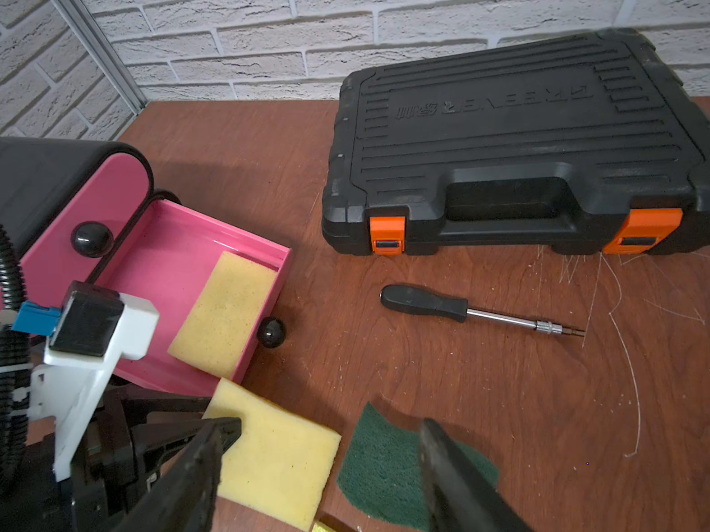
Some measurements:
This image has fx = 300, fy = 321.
[request] if the hand moves 7.9 cm straight ahead, does it still fall short of the sponge at pixel 211,339
[reply] yes
[request] if the hand moves 30 cm straight ahead, does it still fall short of the black knob at pixel 91,237
[reply] no
[request] if the hand moves 10 cm straight ahead, does it still fall short of the screwdriver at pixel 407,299
[reply] yes
[request] how far left-right is the screwdriver relative to the hand
Tell me briefly.
[reply] Close to 8.7 cm to the right.
[request] What's the sideways correction so the jaws line up with the black knob at pixel 91,237? Tell me briefly.
[reply] Maybe 20.3 cm to the left.
[request] Which side would I find the sponge at pixel 211,339 on relative to my fingers, left or right? Tell me briefly.
[reply] My answer: left.
